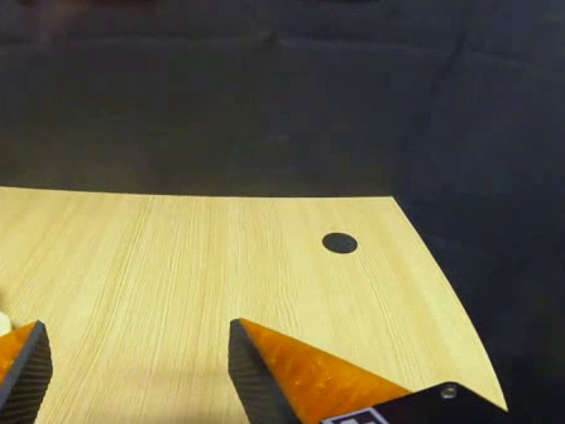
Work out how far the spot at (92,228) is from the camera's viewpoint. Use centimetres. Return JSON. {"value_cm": 57.8}
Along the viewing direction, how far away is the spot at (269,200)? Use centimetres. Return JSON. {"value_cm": 70.5}
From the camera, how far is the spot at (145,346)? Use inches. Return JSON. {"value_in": 16.2}
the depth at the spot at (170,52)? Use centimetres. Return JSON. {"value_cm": 49.6}
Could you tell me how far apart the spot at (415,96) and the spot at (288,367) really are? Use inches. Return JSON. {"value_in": 22.3}
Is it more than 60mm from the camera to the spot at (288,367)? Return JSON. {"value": true}
